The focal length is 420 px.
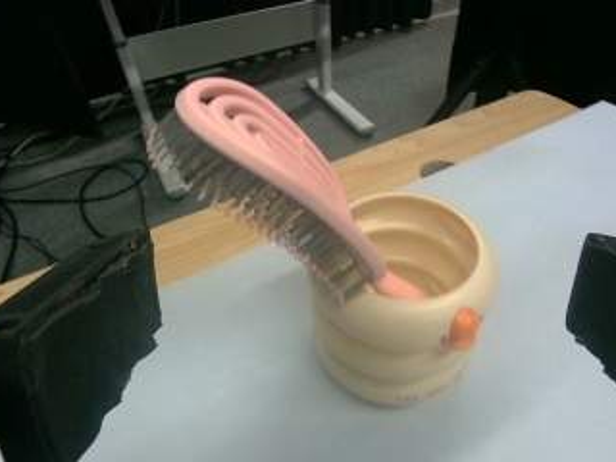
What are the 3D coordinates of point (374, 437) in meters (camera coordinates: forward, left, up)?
(0.244, -0.039, -0.122)

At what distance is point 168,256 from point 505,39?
1341 mm

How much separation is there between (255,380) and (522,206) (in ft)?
0.925

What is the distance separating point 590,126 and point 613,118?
3.8 centimetres

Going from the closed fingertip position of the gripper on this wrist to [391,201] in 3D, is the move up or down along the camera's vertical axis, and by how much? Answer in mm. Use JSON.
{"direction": "up", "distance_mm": 26}

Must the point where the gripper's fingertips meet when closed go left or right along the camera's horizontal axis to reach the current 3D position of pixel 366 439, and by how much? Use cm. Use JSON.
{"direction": "right", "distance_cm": 2.1}

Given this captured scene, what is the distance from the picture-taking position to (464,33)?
4.312 ft

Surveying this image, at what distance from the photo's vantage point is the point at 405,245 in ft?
0.860

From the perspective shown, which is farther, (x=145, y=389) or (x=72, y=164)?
(x=72, y=164)

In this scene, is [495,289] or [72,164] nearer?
[495,289]

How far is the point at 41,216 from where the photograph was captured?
4.551ft

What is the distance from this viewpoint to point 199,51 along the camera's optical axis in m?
1.545

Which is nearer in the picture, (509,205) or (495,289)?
(495,289)

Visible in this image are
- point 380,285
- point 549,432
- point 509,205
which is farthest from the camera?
point 509,205

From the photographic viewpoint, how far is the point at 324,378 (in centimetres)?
27.2

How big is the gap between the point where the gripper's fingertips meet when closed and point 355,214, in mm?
136

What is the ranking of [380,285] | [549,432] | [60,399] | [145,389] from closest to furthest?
[60,399], [380,285], [549,432], [145,389]

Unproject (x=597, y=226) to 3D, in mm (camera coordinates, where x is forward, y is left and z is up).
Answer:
(355, -255, 4)

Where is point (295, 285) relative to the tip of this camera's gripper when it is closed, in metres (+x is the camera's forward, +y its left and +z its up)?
(0.216, 0.023, -0.035)

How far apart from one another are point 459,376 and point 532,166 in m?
0.271

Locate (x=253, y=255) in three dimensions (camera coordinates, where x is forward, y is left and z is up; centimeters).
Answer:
(35.6, 4.6, -2.0)

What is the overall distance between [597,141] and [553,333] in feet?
0.919

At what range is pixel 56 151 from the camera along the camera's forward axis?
1.655 m

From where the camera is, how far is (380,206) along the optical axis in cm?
25.2

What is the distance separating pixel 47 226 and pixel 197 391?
1.323 metres

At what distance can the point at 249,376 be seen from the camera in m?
0.277

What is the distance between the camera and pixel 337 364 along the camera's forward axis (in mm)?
250
